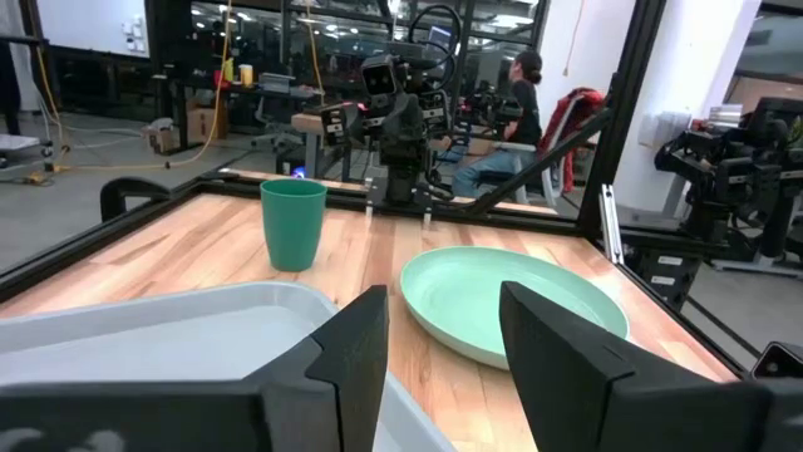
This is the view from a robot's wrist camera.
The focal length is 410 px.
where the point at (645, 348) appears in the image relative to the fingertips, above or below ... Below.
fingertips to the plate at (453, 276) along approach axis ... 379 millimetres.
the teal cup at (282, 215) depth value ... 468 millimetres.
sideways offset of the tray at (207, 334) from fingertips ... 192 millimetres left.
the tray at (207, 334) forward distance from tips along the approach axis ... 218 millimetres.
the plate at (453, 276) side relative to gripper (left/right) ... Right.
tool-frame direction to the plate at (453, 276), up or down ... Down.
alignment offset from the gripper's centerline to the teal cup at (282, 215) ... 152 millimetres left and 88 millimetres down.
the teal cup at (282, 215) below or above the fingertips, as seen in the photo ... Above.
